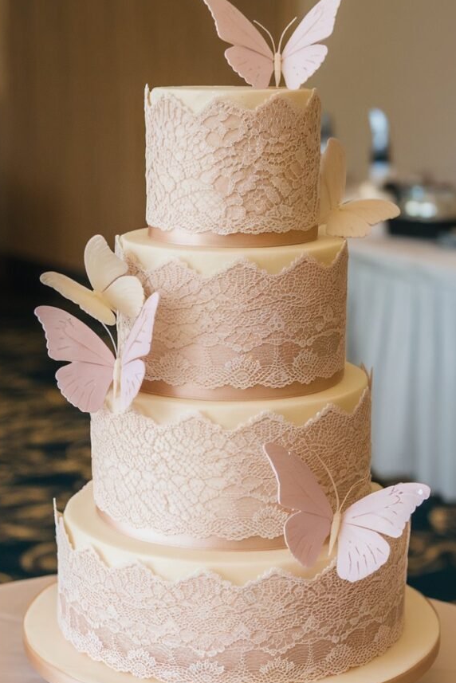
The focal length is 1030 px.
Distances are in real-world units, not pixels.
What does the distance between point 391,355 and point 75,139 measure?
4349mm

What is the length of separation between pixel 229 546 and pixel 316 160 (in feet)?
1.64

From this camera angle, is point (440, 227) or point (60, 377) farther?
point (440, 227)

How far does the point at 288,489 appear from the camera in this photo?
1.16 metres

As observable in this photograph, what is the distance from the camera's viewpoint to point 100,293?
1.27m

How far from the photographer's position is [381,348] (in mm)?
3953

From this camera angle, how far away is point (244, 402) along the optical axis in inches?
50.1

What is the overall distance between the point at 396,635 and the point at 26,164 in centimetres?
730

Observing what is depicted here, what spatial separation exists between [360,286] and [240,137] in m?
2.90

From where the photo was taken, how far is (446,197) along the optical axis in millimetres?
4128

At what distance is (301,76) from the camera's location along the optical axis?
1.31m

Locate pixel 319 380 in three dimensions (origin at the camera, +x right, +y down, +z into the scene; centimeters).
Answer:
(12, 5, 133)

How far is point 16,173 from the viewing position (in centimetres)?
835

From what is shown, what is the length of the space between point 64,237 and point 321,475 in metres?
6.74

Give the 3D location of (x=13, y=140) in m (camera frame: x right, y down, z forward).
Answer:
(-1.72, -1.61, 8.28)

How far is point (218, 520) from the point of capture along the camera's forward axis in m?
1.26

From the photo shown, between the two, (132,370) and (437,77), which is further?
(437,77)

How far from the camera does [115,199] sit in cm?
727

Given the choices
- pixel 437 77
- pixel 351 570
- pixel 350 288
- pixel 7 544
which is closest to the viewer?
pixel 351 570

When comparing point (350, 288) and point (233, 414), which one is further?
point (350, 288)

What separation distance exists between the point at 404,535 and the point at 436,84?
4727 mm

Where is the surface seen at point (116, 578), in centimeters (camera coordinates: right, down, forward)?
(-14, 29, 127)

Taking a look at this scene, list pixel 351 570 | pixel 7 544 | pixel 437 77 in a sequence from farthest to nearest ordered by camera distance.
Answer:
pixel 437 77, pixel 7 544, pixel 351 570
